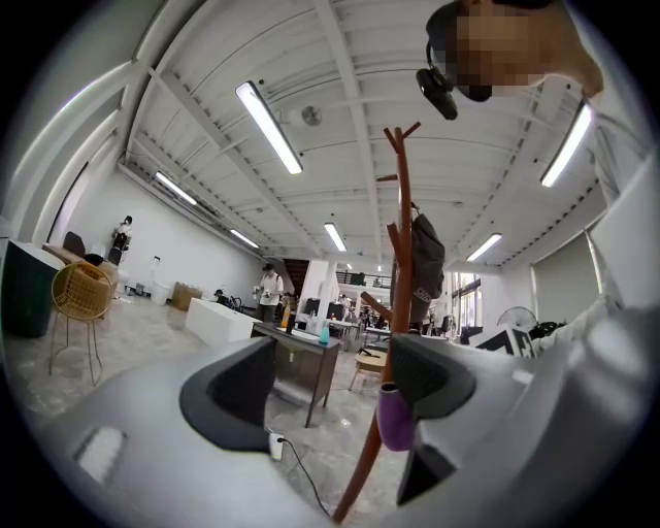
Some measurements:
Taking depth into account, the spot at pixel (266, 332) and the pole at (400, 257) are 141 centimetres apart.
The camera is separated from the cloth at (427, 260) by 28 centimetres.
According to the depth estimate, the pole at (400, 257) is 28 centimetres from the camera.
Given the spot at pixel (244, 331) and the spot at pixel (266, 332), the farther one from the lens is the spot at pixel (244, 331).
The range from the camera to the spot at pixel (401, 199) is 35 centimetres.
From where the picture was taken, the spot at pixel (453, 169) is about 148 centimetres away.
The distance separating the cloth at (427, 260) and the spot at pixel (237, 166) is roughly 271 centimetres.
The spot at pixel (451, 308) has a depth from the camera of 409 centimetres.
